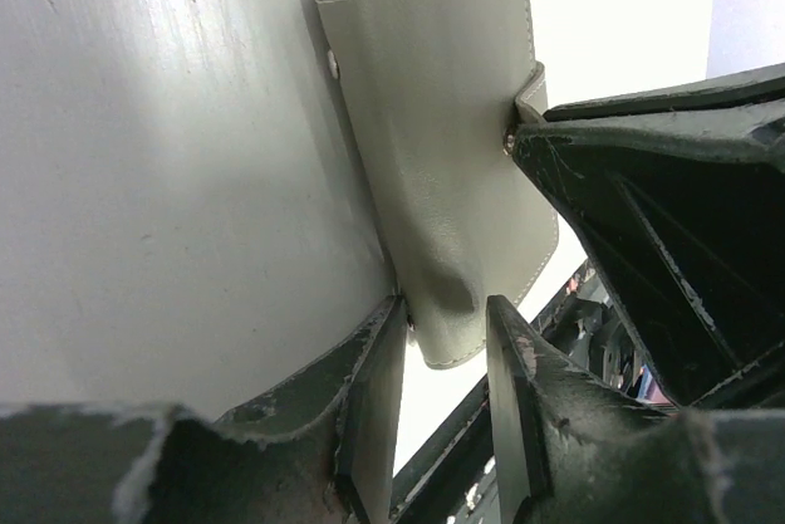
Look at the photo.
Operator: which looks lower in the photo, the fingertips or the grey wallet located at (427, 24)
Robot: the fingertips
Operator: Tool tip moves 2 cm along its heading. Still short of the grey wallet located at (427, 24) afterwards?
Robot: yes
